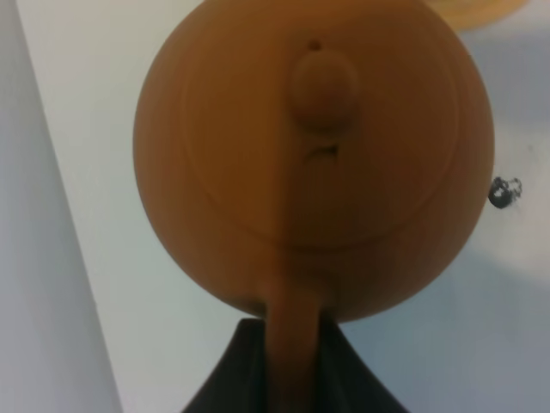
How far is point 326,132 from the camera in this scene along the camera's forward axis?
0.098 meters

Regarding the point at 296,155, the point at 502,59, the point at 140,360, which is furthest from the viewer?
the point at 140,360

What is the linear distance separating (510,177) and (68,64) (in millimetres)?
247

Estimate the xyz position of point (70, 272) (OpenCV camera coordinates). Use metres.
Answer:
(-0.133, 0.044, 0.345)

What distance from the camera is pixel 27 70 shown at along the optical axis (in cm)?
33.6

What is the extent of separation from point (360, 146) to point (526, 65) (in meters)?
0.096

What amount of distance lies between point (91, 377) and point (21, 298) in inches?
2.76

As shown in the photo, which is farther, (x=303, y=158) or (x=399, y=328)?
(x=399, y=328)

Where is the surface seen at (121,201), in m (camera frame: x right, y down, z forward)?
(-0.089, -0.002, 0.305)

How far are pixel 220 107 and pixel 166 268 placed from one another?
209 mm

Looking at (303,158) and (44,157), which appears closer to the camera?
(303,158)

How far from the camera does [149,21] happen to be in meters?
0.259

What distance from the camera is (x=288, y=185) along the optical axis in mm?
98

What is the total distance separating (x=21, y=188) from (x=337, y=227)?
0.299 m

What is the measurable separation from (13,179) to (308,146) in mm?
299

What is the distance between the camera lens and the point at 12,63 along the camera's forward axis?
34.1 centimetres

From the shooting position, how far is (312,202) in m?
0.098

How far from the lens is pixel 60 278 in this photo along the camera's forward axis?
13.73 inches

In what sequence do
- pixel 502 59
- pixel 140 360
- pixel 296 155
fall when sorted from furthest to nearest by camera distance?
1. pixel 140 360
2. pixel 502 59
3. pixel 296 155

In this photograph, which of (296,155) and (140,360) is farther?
(140,360)

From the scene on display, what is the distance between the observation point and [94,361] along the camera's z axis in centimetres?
35.2

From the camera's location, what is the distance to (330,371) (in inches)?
3.22

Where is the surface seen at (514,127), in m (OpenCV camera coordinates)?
(0.078, -0.025, 0.171)
